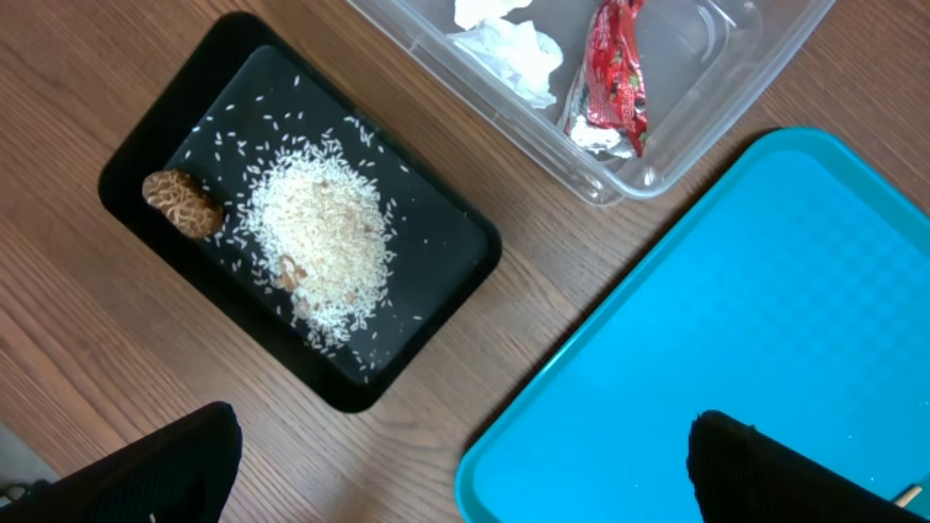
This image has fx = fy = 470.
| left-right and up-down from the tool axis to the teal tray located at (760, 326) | Right: 23.6 cm and down: 13.9 cm |
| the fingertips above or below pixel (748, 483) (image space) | Above |
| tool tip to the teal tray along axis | 24.6 cm |
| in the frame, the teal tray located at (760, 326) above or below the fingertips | Above |
